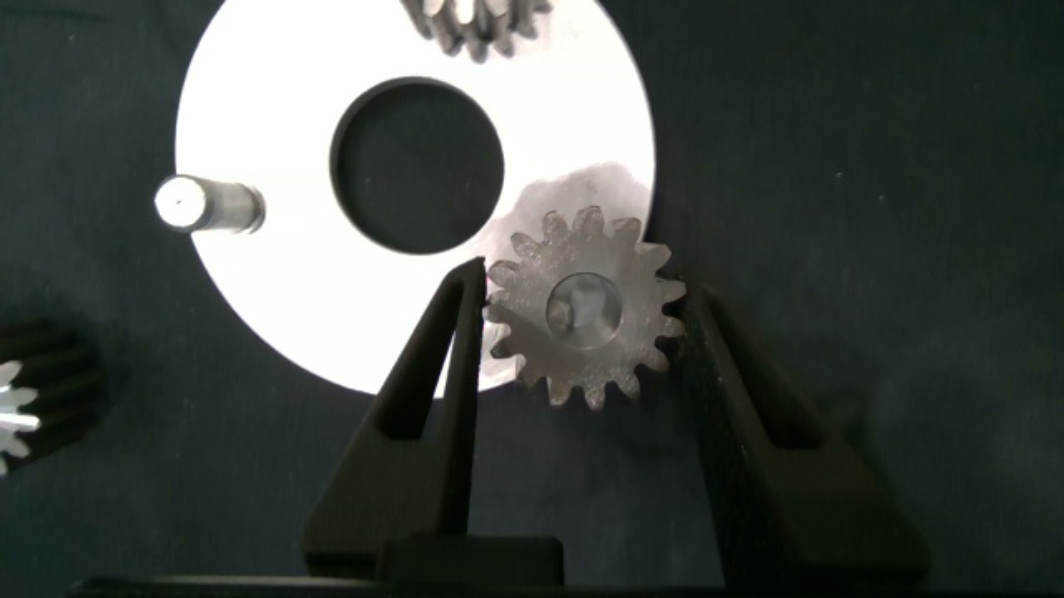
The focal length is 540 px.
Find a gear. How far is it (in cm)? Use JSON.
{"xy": [582, 298], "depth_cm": 11.9}
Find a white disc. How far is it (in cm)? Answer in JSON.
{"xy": [330, 293], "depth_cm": 15.7}
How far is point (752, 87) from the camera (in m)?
0.161
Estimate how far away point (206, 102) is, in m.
0.149
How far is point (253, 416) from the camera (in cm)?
16.9
